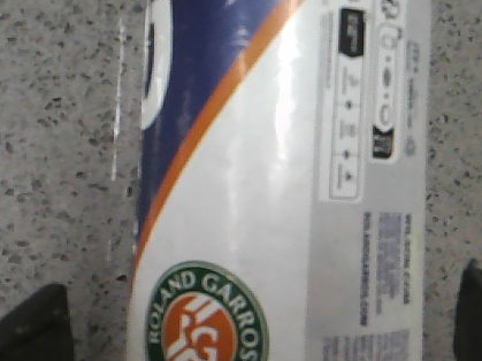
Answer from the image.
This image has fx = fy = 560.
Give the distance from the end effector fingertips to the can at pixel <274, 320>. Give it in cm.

1.6

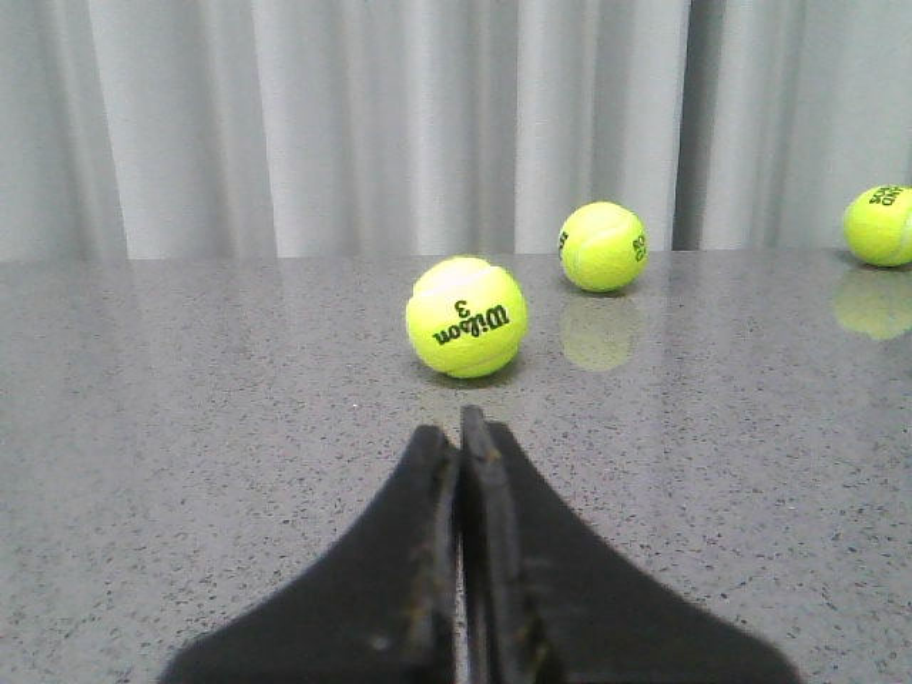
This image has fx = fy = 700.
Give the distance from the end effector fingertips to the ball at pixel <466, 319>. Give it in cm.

24.3

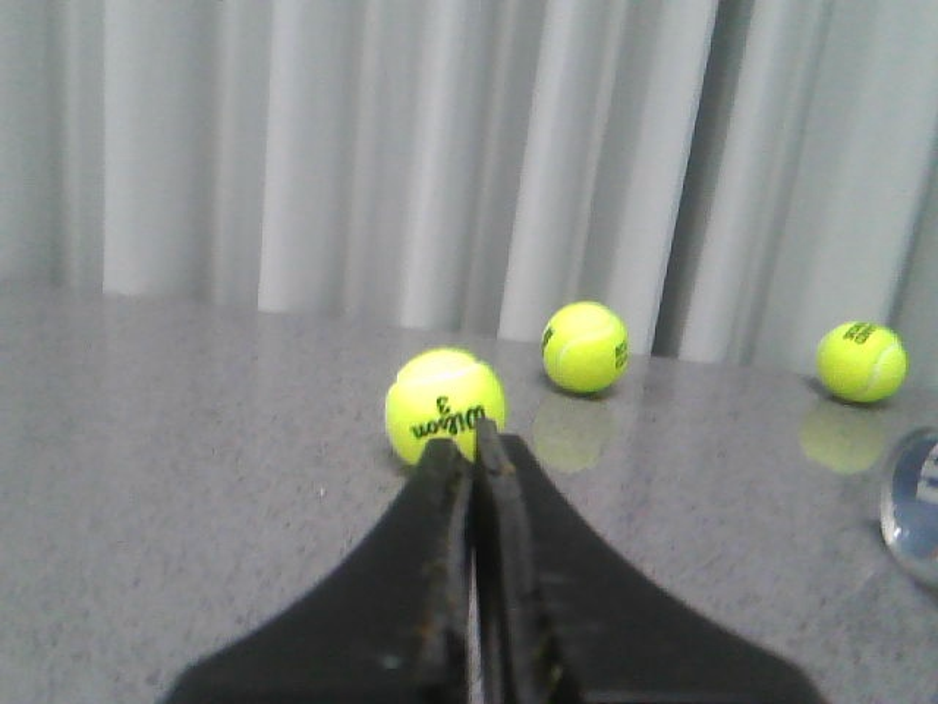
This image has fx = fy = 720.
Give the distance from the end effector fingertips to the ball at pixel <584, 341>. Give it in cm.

41.2

